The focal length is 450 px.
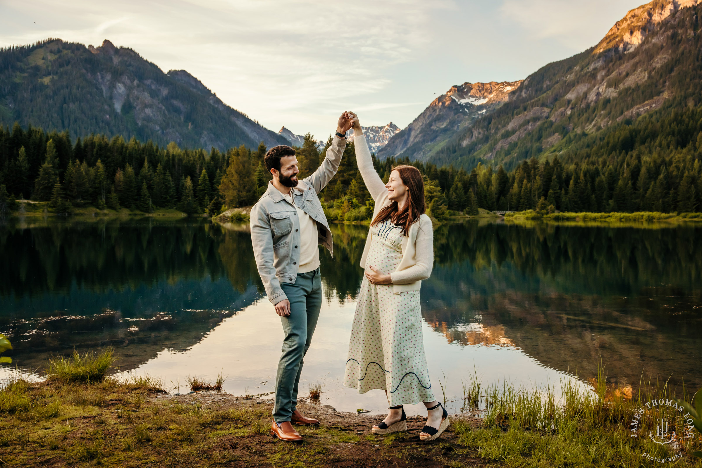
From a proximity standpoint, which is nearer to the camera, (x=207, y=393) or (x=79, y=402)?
(x=79, y=402)

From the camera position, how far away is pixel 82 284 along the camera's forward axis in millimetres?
16844

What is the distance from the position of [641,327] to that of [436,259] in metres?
14.3

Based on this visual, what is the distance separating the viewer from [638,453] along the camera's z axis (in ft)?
13.8

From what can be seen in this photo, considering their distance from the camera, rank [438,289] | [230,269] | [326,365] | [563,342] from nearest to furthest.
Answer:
[326,365], [563,342], [438,289], [230,269]

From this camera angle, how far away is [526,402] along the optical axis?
5578mm

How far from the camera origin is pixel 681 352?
32.6 ft

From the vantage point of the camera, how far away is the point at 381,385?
4.67 meters

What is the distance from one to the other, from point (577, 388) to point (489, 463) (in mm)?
3393

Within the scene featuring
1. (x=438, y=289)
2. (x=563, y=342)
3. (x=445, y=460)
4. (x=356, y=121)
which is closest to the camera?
(x=445, y=460)

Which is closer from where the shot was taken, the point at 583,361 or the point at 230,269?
the point at 583,361

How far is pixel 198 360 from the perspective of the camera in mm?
8719

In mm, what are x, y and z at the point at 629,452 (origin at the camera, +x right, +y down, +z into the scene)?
(2582, 2032, 4191)

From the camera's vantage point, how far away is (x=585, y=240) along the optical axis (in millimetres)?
40406

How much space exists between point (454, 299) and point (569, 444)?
1155 cm

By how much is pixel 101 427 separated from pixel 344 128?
4067mm

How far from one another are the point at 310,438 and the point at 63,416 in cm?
274

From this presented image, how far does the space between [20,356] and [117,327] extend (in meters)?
2.69

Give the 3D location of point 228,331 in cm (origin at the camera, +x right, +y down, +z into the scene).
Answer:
(-299, 238, 1101)

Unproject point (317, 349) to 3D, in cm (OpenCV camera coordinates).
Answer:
(-72, 249, 972)

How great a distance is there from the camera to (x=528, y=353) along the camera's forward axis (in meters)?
9.68

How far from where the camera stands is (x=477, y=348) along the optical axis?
9.97 metres

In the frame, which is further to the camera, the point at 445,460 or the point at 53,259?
the point at 53,259
